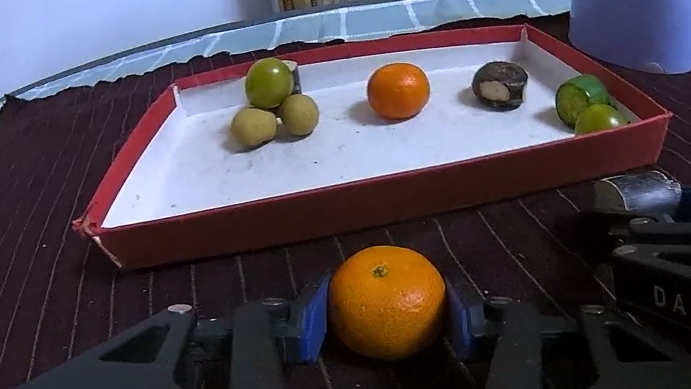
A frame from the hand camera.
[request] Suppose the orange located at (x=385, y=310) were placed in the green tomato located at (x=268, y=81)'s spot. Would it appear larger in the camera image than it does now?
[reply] no
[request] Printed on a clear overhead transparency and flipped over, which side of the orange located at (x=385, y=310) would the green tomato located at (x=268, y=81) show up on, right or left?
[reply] right
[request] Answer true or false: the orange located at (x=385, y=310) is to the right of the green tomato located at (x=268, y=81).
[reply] true
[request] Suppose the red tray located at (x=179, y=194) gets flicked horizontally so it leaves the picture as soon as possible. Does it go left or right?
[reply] left
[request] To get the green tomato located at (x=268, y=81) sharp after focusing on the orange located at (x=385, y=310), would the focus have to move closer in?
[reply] no
